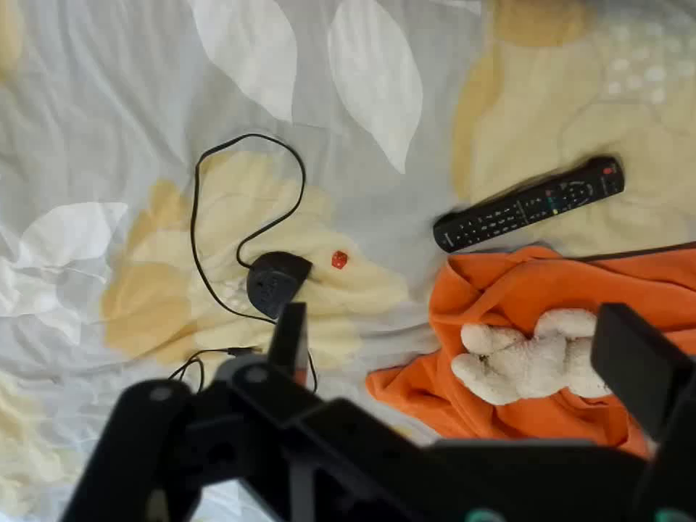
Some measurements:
Query: Can you estimate how wide the black remote actually is?
Result: 4.3 centimetres
Query: What's the depth of the black remote in this frame?
Result: 58.0 centimetres
